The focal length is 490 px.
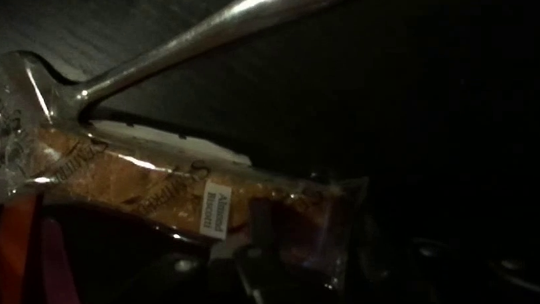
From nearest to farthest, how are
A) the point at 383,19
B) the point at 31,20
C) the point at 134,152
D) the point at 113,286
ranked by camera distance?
1. the point at 383,19
2. the point at 134,152
3. the point at 31,20
4. the point at 113,286

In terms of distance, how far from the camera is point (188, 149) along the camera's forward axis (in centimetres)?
19.0

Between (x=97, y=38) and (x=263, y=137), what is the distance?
8.0 cm

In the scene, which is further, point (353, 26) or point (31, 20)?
point (31, 20)

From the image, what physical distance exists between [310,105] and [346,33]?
0.03 metres

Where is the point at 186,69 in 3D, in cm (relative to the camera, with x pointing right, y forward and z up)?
(-3.2, 18.6, 3.2)

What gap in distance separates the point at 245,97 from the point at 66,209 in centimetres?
11.0

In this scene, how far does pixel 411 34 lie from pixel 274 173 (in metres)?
0.07

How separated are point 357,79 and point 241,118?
4.5 centimetres

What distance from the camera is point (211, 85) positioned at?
0.18 m

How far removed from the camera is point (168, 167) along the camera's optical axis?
0.577 feet

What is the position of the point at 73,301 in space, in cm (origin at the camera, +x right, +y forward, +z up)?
(-10.0, 23.9, -7.6)

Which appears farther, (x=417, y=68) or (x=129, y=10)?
(x=129, y=10)

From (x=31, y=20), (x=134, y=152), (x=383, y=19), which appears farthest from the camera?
(x=31, y=20)

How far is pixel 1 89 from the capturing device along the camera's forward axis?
0.672 feet

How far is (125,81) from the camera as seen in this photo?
19.3cm

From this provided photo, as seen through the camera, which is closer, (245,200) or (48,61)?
(245,200)

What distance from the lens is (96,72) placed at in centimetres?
20.1

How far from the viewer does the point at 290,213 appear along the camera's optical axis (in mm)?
166

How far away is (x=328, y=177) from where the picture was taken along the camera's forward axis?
179 millimetres

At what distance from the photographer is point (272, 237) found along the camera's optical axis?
139mm

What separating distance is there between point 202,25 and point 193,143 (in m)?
0.04

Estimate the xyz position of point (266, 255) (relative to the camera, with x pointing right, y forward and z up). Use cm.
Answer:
(-0.1, 12.6, -2.7)
